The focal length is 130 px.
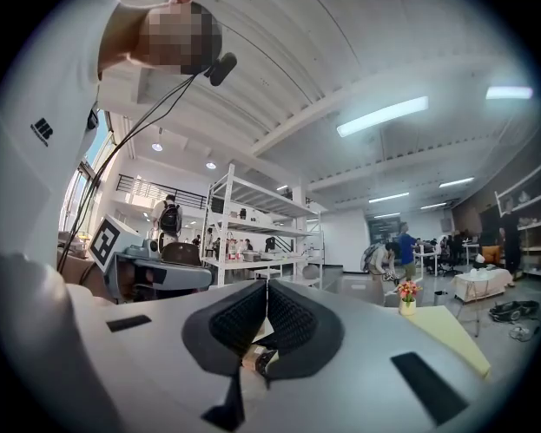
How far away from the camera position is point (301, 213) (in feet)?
8.690

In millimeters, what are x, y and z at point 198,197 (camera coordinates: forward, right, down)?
(7252, -4349, -1160)

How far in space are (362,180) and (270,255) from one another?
3438mm

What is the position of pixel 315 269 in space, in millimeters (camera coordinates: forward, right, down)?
(2342, 868, 1016)

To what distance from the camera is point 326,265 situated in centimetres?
617.5

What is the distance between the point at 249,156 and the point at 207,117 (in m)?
0.967

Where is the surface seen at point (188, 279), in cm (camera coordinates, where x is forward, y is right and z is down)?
(13.7, -10.2, 7.9)

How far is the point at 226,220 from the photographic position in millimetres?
1209

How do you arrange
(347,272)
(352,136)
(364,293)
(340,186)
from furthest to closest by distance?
(347,272), (340,186), (352,136), (364,293)

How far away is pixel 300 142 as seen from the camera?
220.5cm

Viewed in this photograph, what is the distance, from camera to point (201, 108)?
1.460 meters

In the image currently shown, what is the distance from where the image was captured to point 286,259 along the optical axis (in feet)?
5.771

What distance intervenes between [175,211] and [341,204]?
18.093 ft

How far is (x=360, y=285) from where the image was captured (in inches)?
24.64

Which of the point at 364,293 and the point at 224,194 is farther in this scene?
the point at 224,194

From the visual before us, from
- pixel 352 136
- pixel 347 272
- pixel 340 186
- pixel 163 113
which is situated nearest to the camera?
pixel 163 113

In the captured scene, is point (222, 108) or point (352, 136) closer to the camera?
point (222, 108)

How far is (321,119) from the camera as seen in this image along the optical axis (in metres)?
1.656

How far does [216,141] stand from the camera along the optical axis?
1819 millimetres

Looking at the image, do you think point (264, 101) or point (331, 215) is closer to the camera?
point (264, 101)

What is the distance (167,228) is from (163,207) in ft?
1.059

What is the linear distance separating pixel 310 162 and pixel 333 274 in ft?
15.015

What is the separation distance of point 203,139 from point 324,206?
4.505 metres
